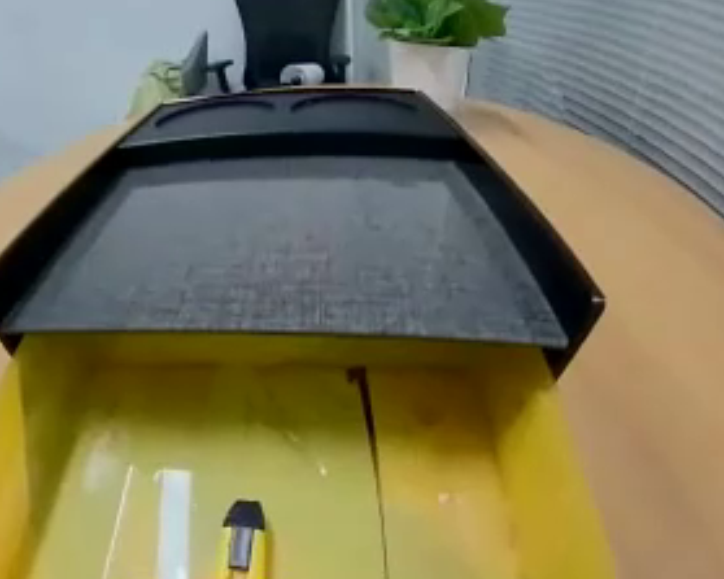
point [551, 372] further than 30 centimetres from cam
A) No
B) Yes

A

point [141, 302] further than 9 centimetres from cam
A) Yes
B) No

A

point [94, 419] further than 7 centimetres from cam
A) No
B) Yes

B

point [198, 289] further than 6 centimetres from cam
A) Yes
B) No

A

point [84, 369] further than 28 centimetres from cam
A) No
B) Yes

A

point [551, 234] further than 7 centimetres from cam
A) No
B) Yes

B

